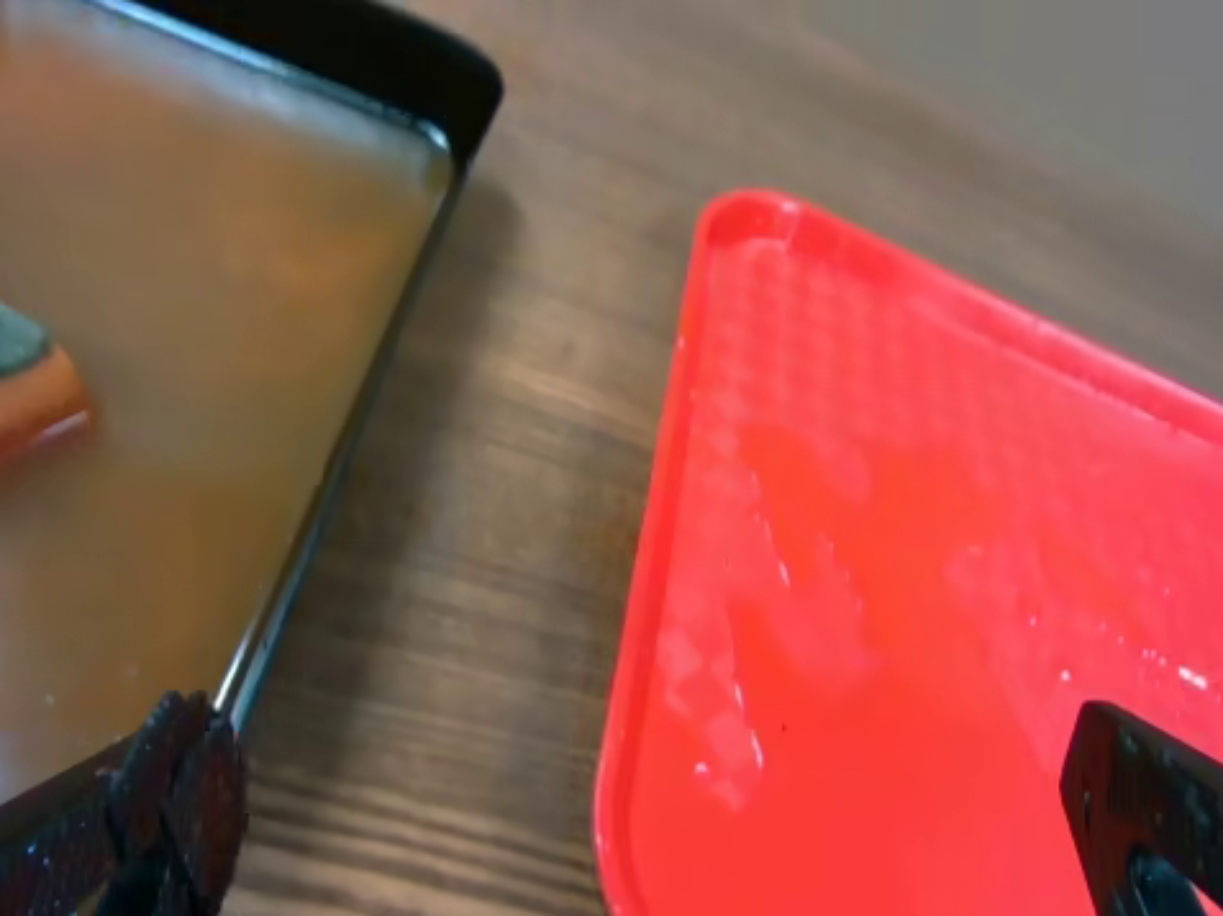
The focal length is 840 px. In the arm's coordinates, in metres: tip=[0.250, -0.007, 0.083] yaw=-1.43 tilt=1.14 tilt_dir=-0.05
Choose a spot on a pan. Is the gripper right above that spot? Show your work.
Pan: pixel (137, 378)
Going straight down, the gripper lands at: (463, 894)
Gap right in the image ≈ -0.095 m
Gap up in the image ≈ 0.104 m
Image right, in the arm's axes = (cos(yaw), sin(yaw)) = (cos(-1.43), sin(-1.43)) = (0.140, -0.990)
Image up, in the arm's axes = (-sin(yaw), cos(yaw)) = (0.990, 0.140)
Move = gap right · image right + gap up · image up = -0.095 · (0.140, -0.990) + 0.104 · (0.990, 0.140) = (0.090, 0.109) m
Target = tip + move = (0.250, -0.007) + (0.090, 0.109) = (0.340, 0.102) m
Length of the move = √(0.090² + 0.109²) = 0.141 m
Lined up (within 0.02 m)? 0.141 ≥ 0.02, so no
